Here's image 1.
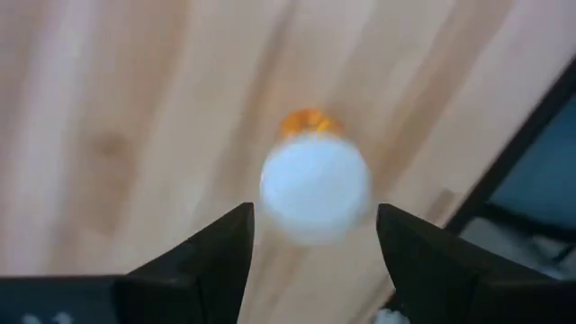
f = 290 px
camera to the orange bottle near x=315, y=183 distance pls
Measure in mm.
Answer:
approx. 104 mm
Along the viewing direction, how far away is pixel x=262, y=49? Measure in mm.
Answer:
approx. 165 mm
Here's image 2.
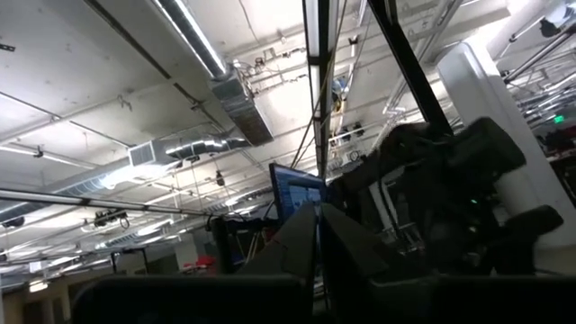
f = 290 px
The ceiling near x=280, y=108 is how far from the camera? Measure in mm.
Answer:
approx. 3789 mm
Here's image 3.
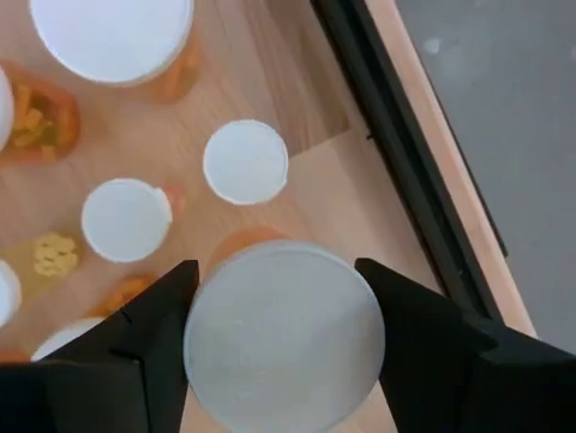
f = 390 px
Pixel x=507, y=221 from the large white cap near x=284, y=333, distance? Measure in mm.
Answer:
approx. 1253 mm
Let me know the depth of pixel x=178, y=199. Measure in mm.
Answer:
approx. 178 mm
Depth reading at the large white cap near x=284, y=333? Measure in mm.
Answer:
approx. 82 mm
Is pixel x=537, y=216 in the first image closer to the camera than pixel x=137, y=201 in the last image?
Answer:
no
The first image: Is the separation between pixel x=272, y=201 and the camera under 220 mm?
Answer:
yes
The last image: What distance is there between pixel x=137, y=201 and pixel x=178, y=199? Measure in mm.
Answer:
approx. 61 mm
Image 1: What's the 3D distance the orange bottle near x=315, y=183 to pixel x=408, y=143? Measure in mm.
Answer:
approx. 126 mm
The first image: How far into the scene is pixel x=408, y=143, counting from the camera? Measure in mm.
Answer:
approx. 203 mm
